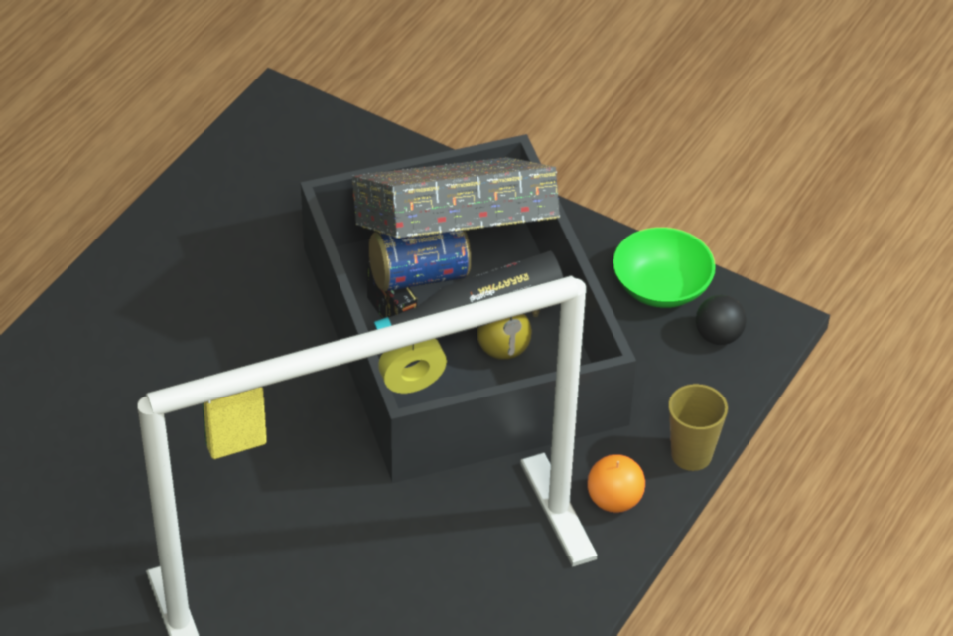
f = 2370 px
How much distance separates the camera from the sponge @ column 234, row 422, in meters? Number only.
2.44

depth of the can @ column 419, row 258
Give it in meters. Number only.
2.88

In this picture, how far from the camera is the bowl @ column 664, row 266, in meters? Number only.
3.04

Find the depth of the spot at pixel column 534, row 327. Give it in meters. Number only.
2.97

